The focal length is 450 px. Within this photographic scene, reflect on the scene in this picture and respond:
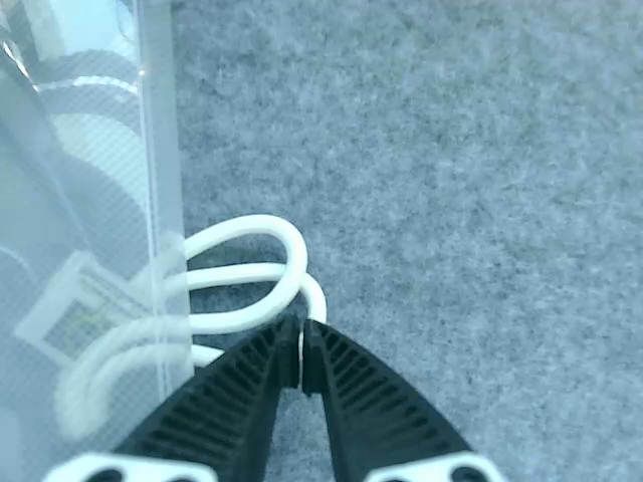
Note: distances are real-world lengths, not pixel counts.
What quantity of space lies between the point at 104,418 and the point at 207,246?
52 mm

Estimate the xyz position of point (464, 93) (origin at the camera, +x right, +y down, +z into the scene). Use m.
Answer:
(0.044, -0.049, 0.152)

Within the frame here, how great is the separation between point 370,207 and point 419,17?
69 millimetres

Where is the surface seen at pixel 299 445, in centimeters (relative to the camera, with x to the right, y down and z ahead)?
(-1.0, 5.9, 13.2)

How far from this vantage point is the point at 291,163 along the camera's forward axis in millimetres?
144

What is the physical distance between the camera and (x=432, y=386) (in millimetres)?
137

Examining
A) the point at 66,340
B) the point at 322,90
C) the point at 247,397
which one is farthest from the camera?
the point at 322,90

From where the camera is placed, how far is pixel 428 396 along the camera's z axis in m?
0.137

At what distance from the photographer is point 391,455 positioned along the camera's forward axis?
78mm

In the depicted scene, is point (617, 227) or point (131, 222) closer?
point (131, 222)

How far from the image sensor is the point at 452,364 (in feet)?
0.455

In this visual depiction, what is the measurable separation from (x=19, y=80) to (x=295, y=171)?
0.083 meters

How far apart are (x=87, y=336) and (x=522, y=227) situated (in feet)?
0.435

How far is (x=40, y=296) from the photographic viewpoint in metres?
0.122

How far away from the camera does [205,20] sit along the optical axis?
14.9 centimetres

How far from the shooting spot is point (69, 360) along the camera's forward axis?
0.120 meters

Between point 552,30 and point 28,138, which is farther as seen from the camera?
point 552,30

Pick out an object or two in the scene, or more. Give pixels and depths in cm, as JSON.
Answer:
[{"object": "pouch wall", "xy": [95, 221], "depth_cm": 12.5}]
